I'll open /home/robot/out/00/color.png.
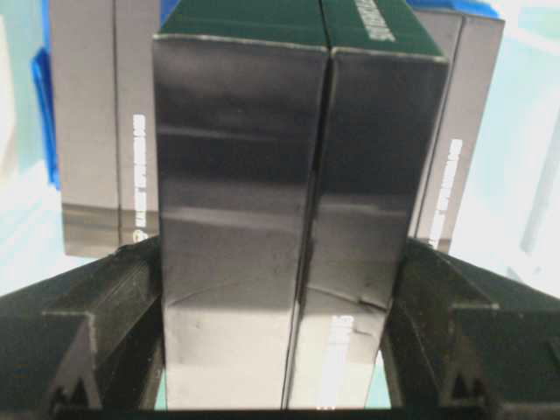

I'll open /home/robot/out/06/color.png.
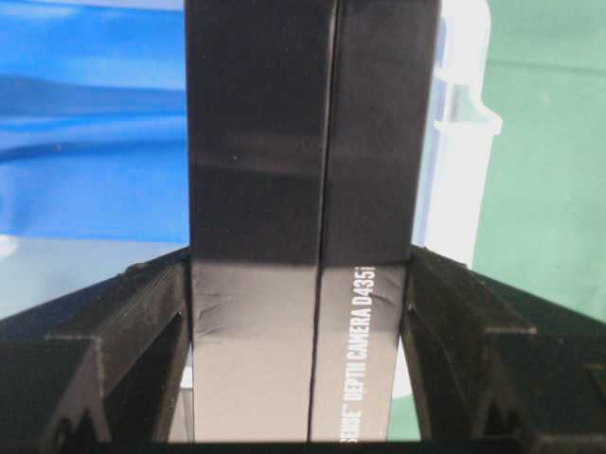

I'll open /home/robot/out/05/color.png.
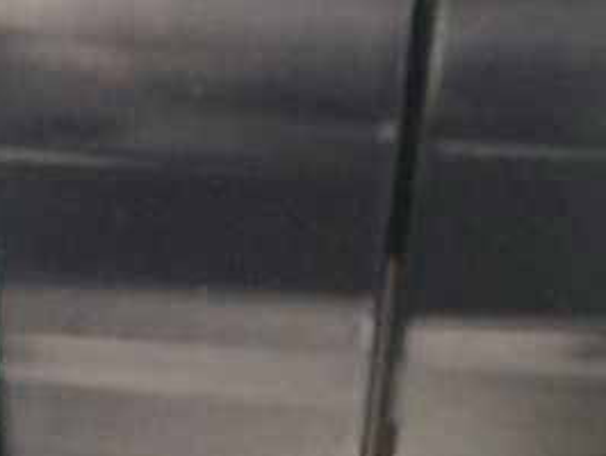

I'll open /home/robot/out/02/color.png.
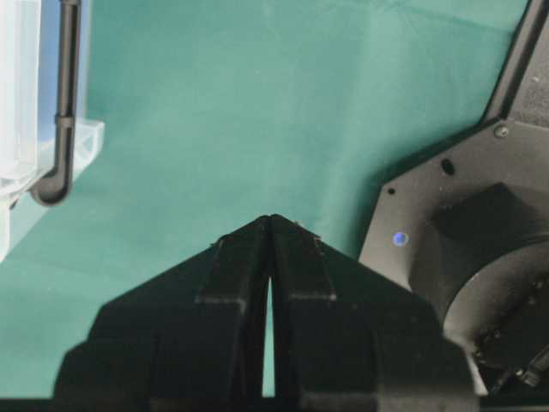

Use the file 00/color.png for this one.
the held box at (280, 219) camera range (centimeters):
11.3
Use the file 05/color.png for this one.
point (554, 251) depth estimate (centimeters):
10.9
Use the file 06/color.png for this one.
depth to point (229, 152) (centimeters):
12.9
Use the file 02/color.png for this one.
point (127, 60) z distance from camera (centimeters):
36.3
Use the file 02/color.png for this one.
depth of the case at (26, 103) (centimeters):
22.1
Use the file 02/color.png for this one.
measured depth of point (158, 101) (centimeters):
37.4
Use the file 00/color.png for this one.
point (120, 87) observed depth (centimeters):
27.8
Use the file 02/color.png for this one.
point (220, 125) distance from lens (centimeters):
37.9
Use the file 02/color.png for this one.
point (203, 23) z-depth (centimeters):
35.2
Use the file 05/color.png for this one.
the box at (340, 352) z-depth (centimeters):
11.3
